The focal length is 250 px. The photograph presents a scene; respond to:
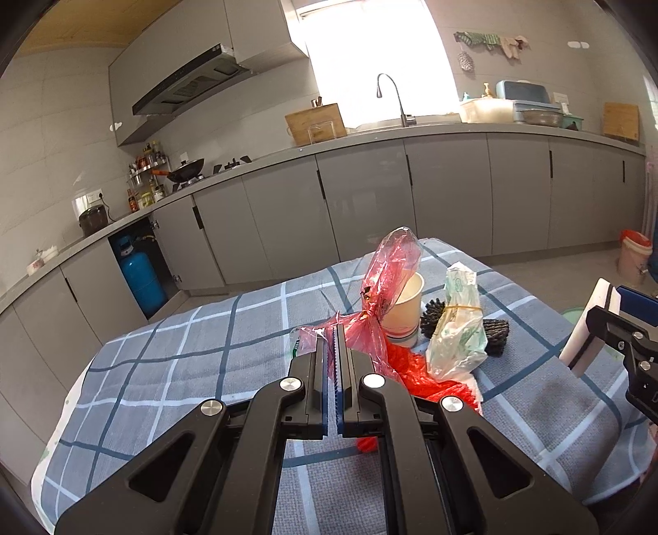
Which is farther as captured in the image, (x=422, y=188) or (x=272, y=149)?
(x=272, y=149)

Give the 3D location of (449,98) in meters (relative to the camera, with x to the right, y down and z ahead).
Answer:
(0.827, -1.147, 1.266)

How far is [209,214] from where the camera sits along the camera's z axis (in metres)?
1.41

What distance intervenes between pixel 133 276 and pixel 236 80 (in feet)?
5.32

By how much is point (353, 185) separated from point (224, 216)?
76.6 cm

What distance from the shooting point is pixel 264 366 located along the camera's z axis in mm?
324

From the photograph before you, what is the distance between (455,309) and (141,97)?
2393 millimetres

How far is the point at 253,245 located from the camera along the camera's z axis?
145.3cm

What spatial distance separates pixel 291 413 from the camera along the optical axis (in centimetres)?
6.6

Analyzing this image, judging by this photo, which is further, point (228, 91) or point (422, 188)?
point (228, 91)

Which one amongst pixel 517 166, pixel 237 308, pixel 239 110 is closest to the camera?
pixel 237 308

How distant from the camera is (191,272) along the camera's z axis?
5.459 ft

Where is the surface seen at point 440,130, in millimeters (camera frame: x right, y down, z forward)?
(519, -633, 947)

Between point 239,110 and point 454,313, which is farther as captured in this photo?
point 239,110

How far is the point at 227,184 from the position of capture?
129.5cm

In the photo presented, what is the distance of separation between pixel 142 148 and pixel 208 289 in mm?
1638

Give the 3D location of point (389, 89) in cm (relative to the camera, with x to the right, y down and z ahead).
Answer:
(40.5, -115.6, 129.9)

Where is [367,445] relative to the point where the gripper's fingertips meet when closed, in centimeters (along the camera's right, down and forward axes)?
(3.6, 11.8, 5.2)

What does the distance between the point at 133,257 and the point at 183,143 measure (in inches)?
42.82

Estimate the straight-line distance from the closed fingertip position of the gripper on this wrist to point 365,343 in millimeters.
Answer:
25

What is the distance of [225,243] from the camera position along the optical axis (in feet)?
4.88

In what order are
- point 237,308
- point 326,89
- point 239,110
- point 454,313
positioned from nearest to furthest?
point 454,313 < point 237,308 < point 326,89 < point 239,110

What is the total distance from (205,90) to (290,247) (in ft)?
4.90

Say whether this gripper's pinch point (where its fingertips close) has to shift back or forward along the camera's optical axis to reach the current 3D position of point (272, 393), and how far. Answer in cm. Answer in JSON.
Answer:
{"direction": "back", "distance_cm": 6.1}

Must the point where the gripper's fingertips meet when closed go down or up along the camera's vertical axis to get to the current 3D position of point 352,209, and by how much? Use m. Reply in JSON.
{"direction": "up", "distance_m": 0.336}

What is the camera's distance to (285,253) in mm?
1436

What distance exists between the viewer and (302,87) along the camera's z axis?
4.695 ft
